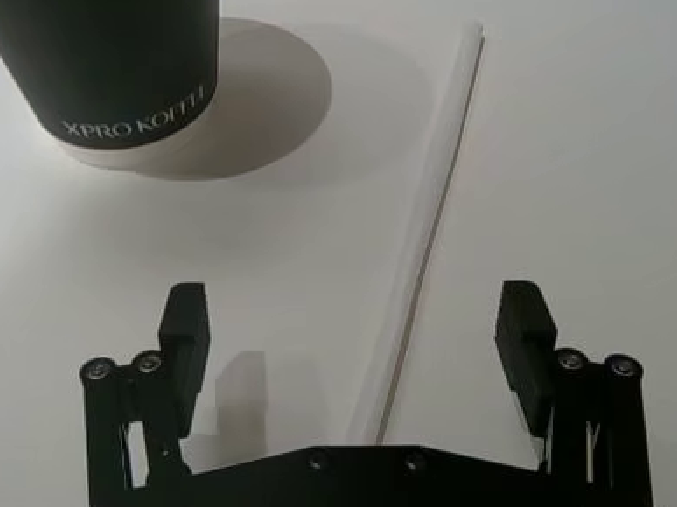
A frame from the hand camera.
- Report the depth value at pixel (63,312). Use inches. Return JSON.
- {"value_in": 8.3}
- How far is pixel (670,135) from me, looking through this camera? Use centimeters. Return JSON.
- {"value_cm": 26.2}
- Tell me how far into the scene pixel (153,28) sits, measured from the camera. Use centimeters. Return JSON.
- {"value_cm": 19.9}
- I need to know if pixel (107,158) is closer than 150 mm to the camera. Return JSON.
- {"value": false}
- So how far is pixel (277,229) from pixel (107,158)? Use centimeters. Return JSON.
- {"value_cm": 6.7}
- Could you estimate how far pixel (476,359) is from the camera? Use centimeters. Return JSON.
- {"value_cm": 20.5}
